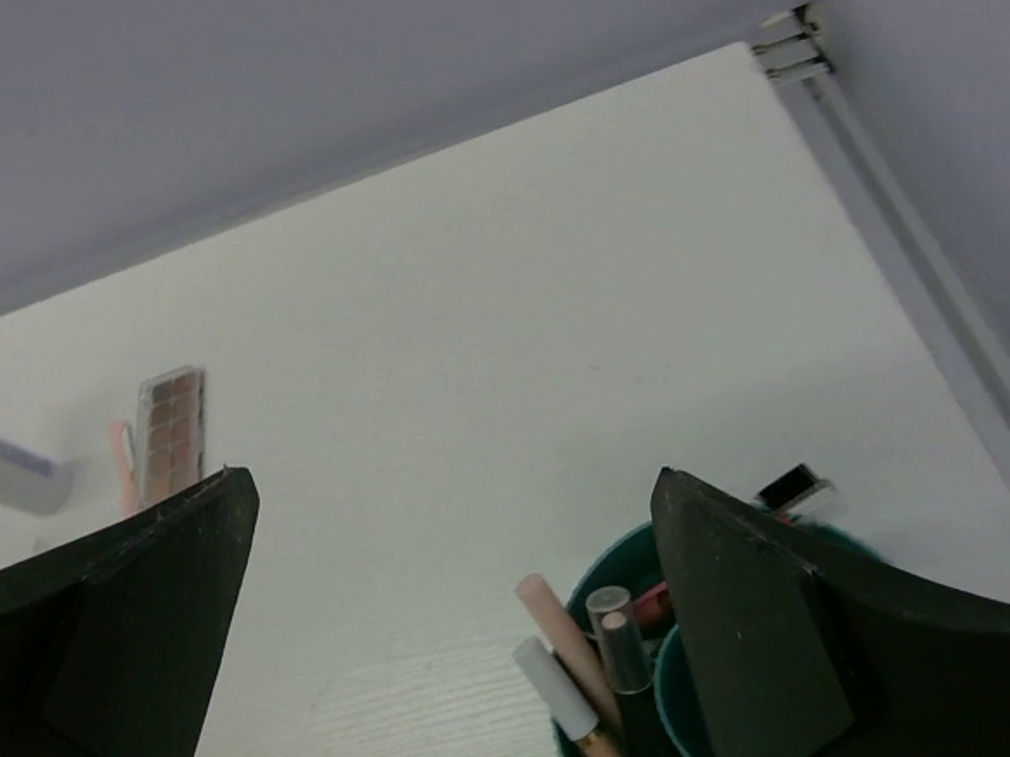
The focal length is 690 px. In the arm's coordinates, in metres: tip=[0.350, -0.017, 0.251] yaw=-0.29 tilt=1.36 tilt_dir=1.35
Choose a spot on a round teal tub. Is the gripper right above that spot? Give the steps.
Round teal tub: pixel (598, 572)
Where the gripper would land: (570, 605)
Gap right in the image ≈ 0.011 m
Gap up in the image ≈ 0.017 m
Image right, in the arm's axes = (cos(yaw), sin(yaw)) = (cos(-0.29), sin(-0.29)) = (0.958, -0.286)
Image up, in the arm's axes = (-sin(yaw), cos(yaw)) = (0.286, 0.958)
Move = gap right * image right + gap up * image up = 0.011 * (0.958, -0.286) + 0.017 * (0.286, 0.958) = (0.015, 0.013) m
New position = tip + move = (0.350, -0.017) + (0.015, 0.013) = (0.365, -0.004) m
Length of the move = sqrt(0.015^2 + 0.013^2) = 0.01985 m
Lined up (within 0.02 m)? 0.01985 < 0.02, so yes
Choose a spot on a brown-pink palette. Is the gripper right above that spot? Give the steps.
Brown-pink palette: pixel (170, 432)
Where the gripper would land: (570, 605)
Gap right in the image ≈ -0.310 m
Gap up in the image ≈ 0.165 m
Image right, in the arm's axes = (cos(yaw), sin(yaw)) = (cos(-0.29), sin(-0.29)) = (0.958, -0.286)
Image up, in the arm's axes = (-sin(yaw), cos(yaw)) = (0.286, 0.958)
Move = gap right * image right + gap up * image up = -0.310 * (0.958, -0.286) + 0.165 * (0.286, 0.958) = (-0.250, 0.247) m
New position = tip + move = (0.350, -0.017) + (-0.250, 0.247) = (0.100, 0.230) m
Length of the move = sqrt((-0.250)^2 + 0.247^2) = 0.351 m
Lined up (within 0.02 m)? 0.351 >= 0.02, so no
